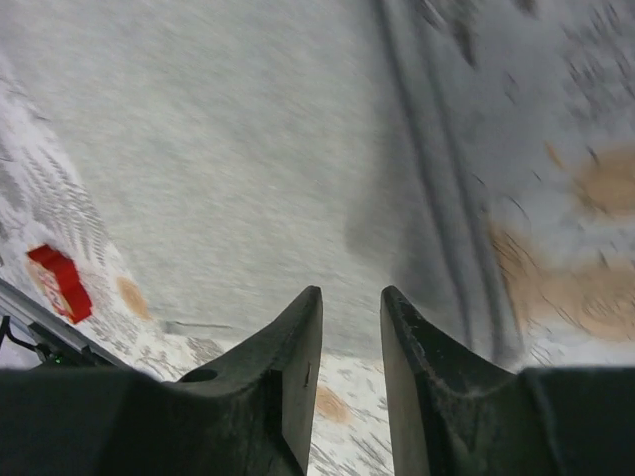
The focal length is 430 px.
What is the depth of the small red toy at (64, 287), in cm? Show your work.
Real span ≈ 7.6 cm
Opposite edges: (37, 248), (86, 317)
Span in pixels = √((86 − 37)² + (317 − 248)²) = 85 px
Depth = focal length × real span ÷ span in pixels = 430 × 7.6 ÷ 85 = 38.4 cm
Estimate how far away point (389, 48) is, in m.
0.133
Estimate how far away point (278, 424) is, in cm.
6.9
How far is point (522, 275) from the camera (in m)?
0.144
